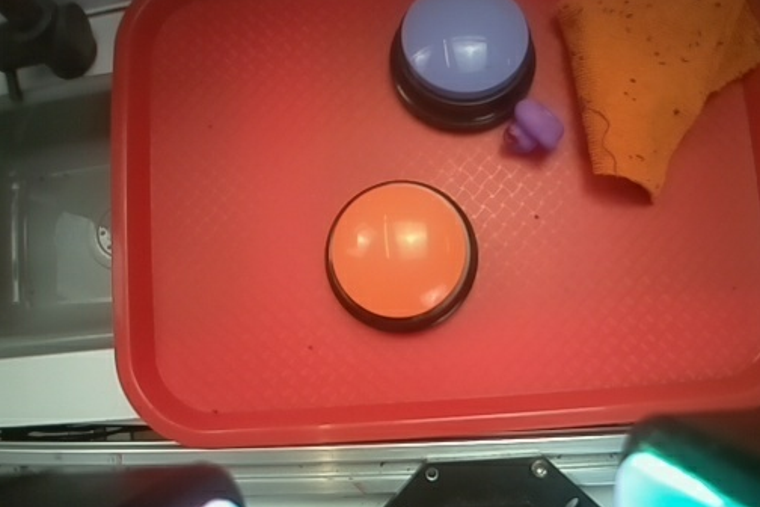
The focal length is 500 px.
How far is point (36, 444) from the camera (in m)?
0.29
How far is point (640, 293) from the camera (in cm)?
30.2
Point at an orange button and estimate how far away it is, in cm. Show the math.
Pixel: (403, 254)
Endpoints: (326, 256), (475, 256)
Span in pixels = 475 − 326 = 149 px
Real span ≈ 8.2 cm
Depth = focal length × real span / span in pixels = 500 × 8.2 / 149 = 27.5 cm
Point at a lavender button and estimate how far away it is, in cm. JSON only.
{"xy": [463, 41], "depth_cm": 27.5}
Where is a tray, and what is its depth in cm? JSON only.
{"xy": [180, 341], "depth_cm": 29.5}
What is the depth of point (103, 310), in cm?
29.7
